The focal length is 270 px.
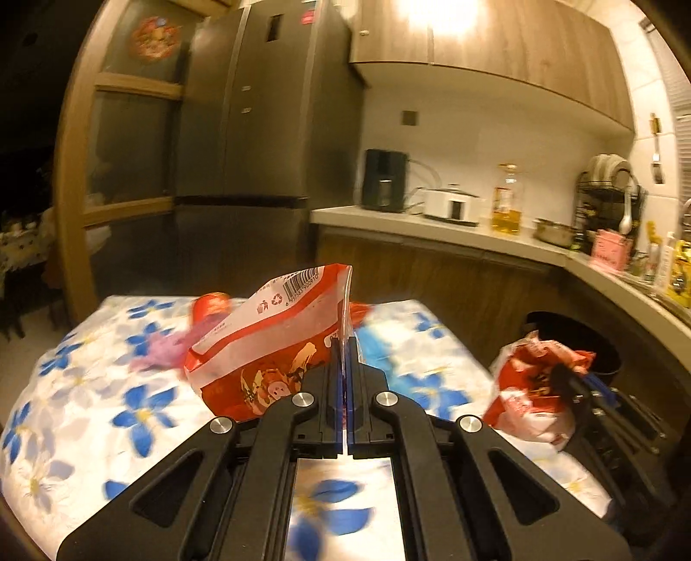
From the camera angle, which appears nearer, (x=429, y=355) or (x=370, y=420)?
(x=370, y=420)

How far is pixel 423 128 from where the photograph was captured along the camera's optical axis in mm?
1225

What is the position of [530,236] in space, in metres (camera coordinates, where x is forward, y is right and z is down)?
(1.094, 0.940, -0.233)

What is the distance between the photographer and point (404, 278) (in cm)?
95.4

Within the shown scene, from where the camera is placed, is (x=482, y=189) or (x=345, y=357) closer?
(x=345, y=357)

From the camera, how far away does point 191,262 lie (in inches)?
43.35

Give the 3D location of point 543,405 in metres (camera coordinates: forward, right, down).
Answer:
(0.134, 0.141, 0.087)

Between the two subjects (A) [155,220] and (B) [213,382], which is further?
(A) [155,220]

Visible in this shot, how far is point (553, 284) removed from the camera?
769 mm

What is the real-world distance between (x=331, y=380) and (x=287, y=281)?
0.068 meters

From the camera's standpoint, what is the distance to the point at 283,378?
5.23 inches

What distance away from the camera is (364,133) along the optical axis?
133.0 cm

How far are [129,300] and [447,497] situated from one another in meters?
0.644

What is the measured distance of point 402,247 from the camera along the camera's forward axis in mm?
923

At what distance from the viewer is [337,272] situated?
137 millimetres

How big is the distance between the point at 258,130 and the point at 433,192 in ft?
2.494

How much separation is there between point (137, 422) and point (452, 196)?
1.178 meters
